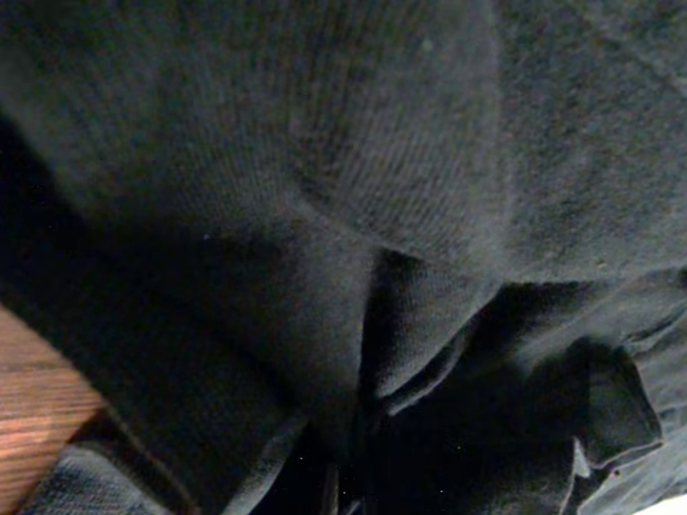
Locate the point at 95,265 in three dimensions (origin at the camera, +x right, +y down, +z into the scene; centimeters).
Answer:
(-3.3, 0.1, 6.3)

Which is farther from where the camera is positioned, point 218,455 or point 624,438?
point 624,438

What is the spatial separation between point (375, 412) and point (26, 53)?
0.07m

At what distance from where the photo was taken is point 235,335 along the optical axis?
7.5 cm

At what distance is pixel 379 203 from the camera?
0.228 ft

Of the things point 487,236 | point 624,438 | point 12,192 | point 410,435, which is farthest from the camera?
point 624,438

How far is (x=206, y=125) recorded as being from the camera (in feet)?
0.19

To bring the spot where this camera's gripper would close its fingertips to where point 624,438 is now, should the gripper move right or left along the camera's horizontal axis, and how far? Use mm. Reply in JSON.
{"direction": "right", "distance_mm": 79}

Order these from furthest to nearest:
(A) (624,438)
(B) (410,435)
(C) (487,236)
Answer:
(A) (624,438), (B) (410,435), (C) (487,236)

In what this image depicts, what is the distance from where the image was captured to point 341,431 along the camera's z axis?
0.276 ft

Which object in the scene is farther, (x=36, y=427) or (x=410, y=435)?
(x=410, y=435)

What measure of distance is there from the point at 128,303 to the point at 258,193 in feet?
0.08

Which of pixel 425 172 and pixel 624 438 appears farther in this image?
pixel 624 438

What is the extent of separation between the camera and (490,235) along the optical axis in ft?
0.26

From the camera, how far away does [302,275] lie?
0.247 ft

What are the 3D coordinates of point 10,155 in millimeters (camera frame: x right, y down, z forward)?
(-38, -12, 53)

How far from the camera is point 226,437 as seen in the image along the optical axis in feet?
0.24

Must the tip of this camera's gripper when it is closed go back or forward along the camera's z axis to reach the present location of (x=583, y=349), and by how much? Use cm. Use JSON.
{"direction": "forward", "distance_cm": 4.1}

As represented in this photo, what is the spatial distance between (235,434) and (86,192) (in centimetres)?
4.2

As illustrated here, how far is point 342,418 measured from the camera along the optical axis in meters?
0.09

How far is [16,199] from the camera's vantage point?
5.6 centimetres

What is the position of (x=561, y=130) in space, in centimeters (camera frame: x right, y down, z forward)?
(3.6, -2.1, 7.6)

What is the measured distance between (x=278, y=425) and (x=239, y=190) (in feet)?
0.13

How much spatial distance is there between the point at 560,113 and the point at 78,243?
0.245 feet

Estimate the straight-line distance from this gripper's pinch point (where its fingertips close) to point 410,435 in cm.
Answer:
1.8

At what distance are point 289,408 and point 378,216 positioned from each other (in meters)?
0.04

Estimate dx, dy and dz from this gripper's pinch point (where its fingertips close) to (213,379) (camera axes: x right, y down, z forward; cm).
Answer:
(-2.2, -1.5, -2.3)
